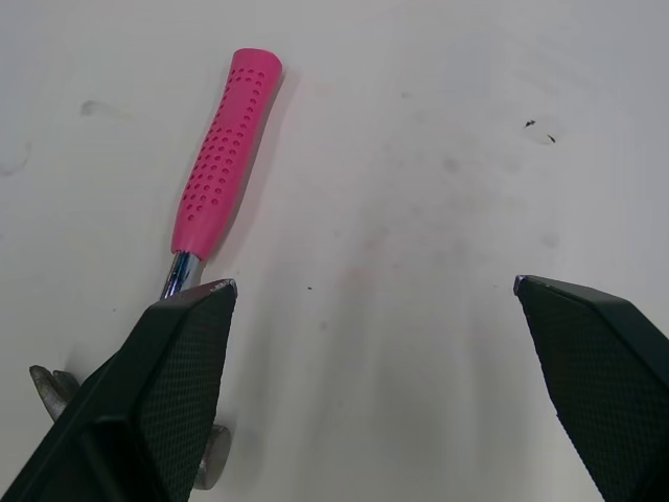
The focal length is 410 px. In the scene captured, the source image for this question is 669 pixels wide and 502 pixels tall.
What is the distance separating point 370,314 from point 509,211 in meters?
0.075

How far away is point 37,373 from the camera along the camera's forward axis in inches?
5.38

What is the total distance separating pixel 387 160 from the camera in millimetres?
188

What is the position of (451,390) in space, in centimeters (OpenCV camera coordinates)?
(4.2, 5.0, 14.8)

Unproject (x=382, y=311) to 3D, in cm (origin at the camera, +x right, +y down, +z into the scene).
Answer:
(1.9, 2.4, 16.3)

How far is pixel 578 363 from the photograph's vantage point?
0.076 m

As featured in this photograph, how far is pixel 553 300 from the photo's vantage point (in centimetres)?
8.5

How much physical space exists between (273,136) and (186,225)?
0.065 m

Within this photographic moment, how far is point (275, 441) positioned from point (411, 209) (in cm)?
10.7

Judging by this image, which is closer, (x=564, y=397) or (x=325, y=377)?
(x=564, y=397)

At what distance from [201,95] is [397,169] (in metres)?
0.109

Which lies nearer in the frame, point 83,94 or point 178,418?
point 178,418

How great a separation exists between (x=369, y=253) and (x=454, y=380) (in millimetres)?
59

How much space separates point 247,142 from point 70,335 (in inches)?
4.27

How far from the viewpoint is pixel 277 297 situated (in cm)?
16.8

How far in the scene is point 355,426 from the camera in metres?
0.147

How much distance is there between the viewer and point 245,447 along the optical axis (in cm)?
14.6

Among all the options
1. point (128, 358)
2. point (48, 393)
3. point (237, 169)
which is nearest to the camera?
point (128, 358)

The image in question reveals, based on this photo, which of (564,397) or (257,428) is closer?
(564,397)

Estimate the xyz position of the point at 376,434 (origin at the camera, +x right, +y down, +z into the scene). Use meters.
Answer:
(0.015, 0.065, 0.145)

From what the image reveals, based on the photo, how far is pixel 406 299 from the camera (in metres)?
0.164

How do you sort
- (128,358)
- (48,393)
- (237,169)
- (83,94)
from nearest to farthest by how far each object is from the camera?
(128,358), (48,393), (237,169), (83,94)

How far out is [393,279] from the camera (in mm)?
168
